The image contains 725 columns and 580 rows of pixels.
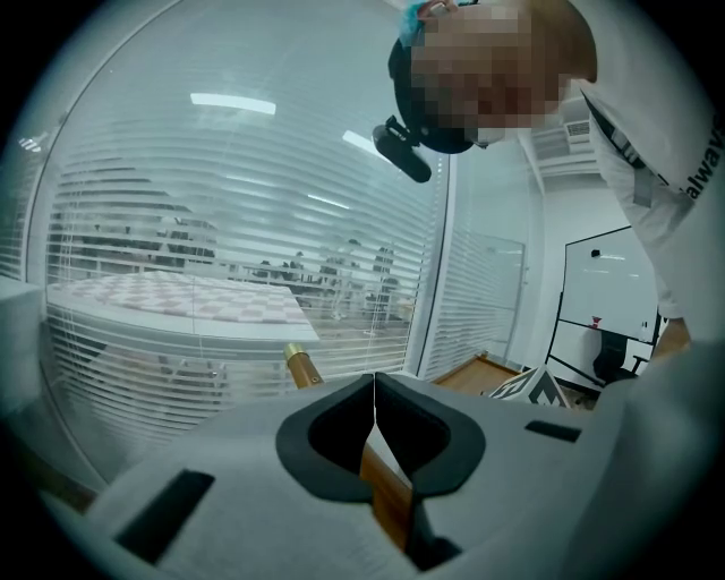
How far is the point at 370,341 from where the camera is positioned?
0.41 metres

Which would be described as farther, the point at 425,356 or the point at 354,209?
the point at 425,356

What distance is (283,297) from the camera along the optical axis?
0.954 feet

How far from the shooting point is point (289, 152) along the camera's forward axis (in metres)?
0.24

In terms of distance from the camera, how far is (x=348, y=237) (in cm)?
33.3

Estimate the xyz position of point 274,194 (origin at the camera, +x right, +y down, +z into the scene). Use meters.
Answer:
(-0.161, -0.162, 0.250)

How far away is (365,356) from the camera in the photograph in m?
0.41

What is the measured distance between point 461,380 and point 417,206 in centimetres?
51.1

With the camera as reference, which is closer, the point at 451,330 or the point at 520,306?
the point at 451,330

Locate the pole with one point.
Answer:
(385, 499)

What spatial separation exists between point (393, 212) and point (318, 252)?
0.650ft

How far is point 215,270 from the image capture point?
22.3 cm

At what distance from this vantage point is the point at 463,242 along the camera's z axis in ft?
1.72

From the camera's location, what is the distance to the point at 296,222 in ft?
0.91

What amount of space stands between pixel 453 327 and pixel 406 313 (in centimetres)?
24.4

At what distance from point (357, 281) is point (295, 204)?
0.19m

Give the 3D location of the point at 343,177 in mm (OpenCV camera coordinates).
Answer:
(-50, -223, 305)

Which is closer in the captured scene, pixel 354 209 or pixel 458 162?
pixel 354 209
